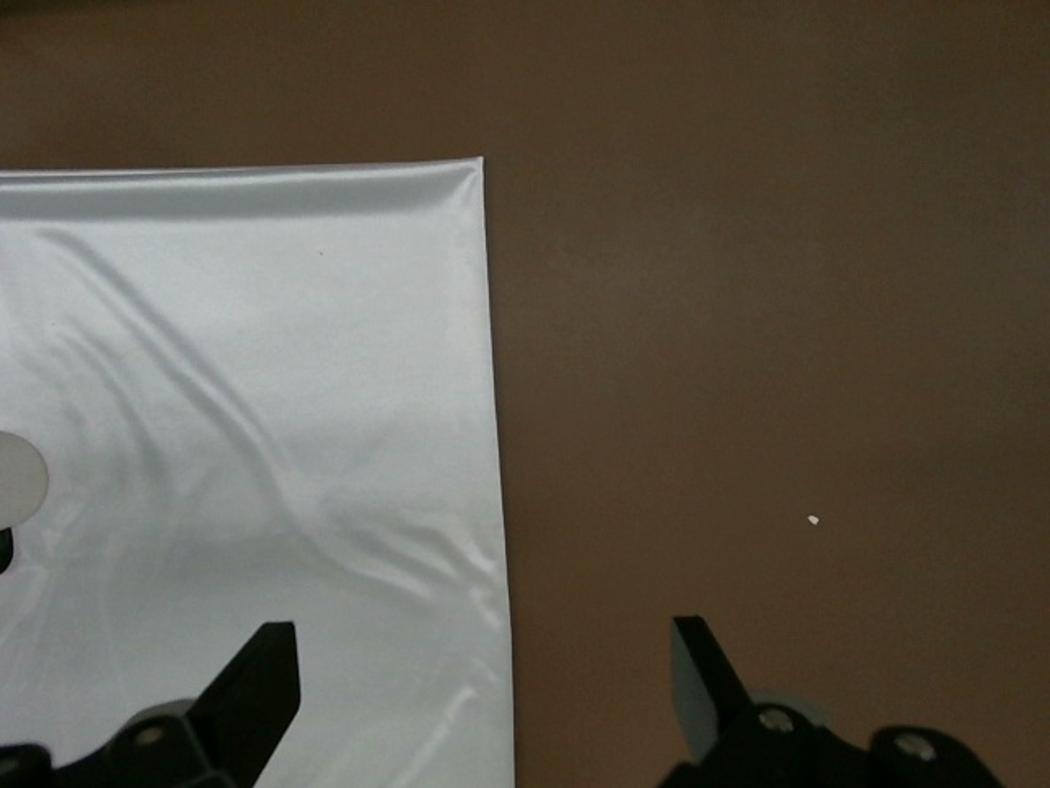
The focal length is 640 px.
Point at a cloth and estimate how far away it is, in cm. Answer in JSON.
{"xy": [246, 353], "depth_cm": 57.2}
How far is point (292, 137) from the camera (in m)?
0.562
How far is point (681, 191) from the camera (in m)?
0.587
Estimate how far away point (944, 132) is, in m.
0.596
